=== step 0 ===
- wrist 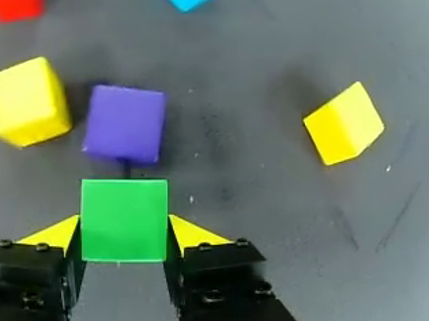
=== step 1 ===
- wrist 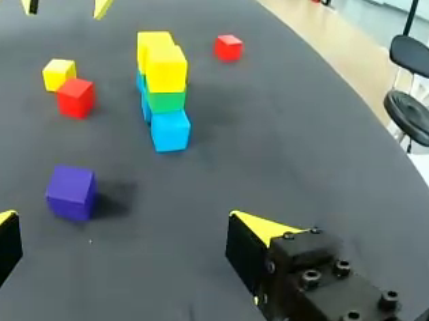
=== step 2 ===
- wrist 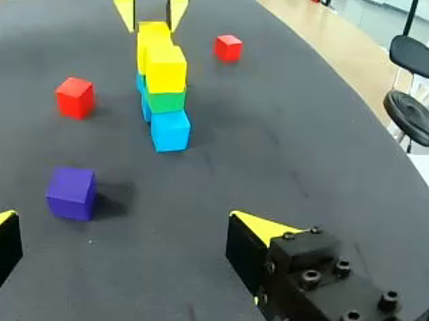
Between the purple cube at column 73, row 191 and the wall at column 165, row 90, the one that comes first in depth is the purple cube.
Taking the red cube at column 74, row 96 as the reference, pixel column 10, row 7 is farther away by 20.7 cm.
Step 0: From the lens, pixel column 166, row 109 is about 14.5 cm away.
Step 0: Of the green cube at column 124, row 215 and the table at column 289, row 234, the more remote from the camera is the table.
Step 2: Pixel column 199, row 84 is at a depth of 35.8 cm.
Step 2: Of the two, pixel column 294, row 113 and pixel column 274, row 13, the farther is pixel column 274, row 13.
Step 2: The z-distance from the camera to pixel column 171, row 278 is 19.3 cm.
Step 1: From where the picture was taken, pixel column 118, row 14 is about 47.9 cm away.
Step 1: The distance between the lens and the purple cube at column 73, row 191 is 18.6 cm.
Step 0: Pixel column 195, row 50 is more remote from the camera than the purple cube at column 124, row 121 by 4.4 cm.
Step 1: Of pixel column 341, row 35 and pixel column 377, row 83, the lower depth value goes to pixel column 377, row 83.
